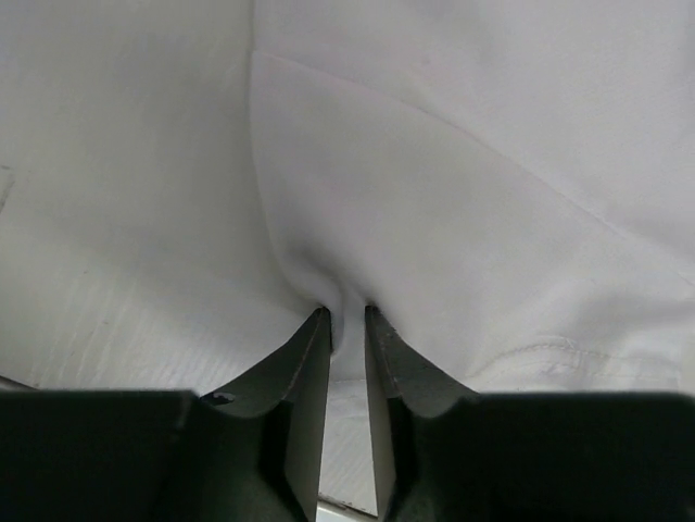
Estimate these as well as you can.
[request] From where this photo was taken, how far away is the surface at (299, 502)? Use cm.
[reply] About 7.4 centimeters
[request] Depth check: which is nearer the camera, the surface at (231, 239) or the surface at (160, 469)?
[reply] The surface at (160, 469)
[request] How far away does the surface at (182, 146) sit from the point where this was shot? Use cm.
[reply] About 12.8 centimeters
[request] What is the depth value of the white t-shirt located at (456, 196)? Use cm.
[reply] About 14.4 centimeters
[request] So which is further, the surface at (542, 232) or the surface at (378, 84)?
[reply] The surface at (542, 232)
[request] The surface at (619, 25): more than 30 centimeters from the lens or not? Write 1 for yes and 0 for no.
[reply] 0
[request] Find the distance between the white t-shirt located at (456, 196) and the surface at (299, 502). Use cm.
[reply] About 10.5 centimeters
